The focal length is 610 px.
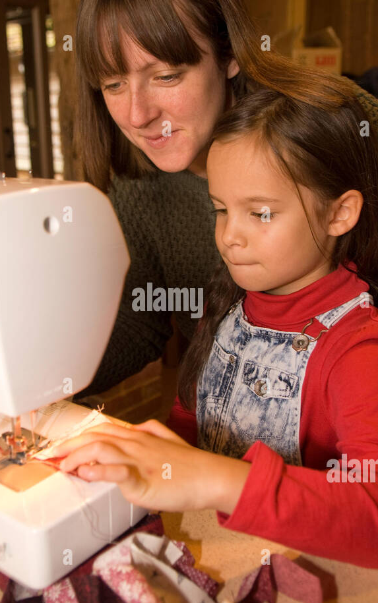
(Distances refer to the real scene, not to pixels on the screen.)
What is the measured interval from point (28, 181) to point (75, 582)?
0.45 meters

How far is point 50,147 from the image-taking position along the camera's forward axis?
4312 millimetres

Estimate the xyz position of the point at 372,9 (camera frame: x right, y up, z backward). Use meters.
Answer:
(1.20, 1.92, -4.17)

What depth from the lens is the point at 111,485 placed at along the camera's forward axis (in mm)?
708

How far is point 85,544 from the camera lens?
690 millimetres

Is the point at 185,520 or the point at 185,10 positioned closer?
the point at 185,520

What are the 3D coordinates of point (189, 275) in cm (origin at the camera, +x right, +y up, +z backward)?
(0, 6, -145)

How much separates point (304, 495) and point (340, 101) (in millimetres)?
631

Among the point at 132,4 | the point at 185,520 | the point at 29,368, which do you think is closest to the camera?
the point at 29,368

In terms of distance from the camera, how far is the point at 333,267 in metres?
1.06

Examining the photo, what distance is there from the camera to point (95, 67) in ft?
3.62

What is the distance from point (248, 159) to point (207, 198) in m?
0.40

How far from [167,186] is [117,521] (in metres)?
0.85

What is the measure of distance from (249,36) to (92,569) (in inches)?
34.9

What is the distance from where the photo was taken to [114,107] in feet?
3.75

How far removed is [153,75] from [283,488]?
2.39 ft

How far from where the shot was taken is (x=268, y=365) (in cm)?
107

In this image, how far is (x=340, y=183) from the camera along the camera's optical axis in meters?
0.99

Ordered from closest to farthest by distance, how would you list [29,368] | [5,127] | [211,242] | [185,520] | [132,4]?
1. [29,368]
2. [185,520]
3. [132,4]
4. [211,242]
5. [5,127]

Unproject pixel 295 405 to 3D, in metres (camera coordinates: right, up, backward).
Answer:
(0.18, -0.18, -1.04)

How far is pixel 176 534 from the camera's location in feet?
2.72

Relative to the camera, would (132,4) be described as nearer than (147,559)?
No

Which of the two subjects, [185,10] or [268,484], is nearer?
[268,484]
